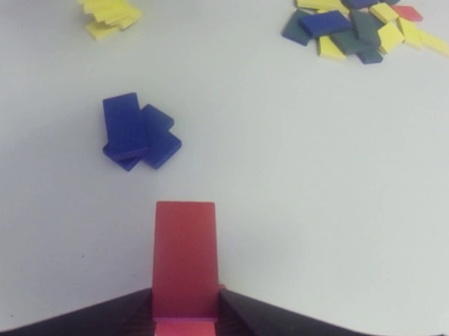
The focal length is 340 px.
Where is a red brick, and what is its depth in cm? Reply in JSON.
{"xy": [184, 245], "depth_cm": 13.3}
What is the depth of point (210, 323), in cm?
15.1
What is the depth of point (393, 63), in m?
0.231
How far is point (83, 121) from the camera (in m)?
0.206
